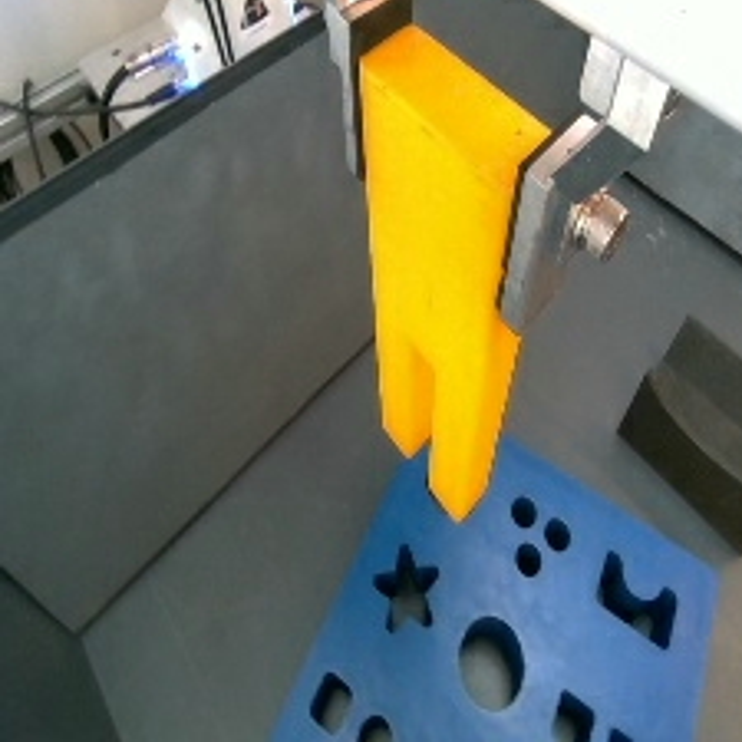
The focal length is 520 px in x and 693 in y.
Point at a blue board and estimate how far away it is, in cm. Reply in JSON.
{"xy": [595, 624], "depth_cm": 34.7}
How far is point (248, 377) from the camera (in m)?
0.447
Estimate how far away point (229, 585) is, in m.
0.408
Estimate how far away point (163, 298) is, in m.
0.410
